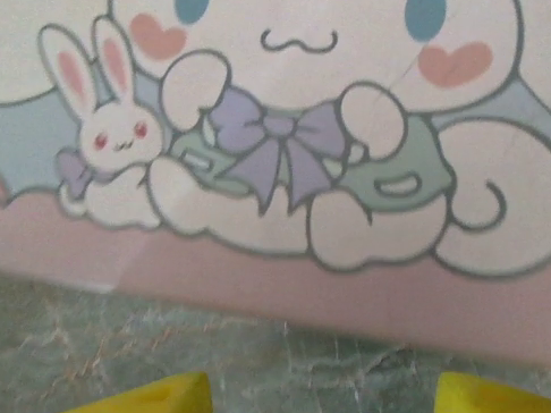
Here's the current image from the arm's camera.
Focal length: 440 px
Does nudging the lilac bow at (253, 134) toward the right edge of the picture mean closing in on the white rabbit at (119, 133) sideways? no
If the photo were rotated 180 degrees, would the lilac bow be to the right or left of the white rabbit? left
